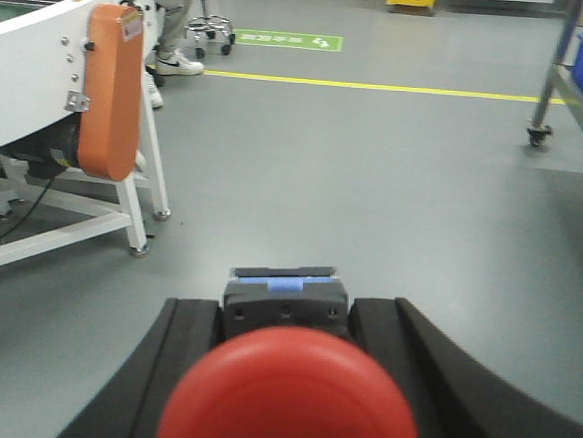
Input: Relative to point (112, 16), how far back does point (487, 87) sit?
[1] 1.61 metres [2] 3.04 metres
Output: [1]
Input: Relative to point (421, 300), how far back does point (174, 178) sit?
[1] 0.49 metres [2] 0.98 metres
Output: [1]
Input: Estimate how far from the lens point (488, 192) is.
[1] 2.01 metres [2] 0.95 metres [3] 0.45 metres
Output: [1]
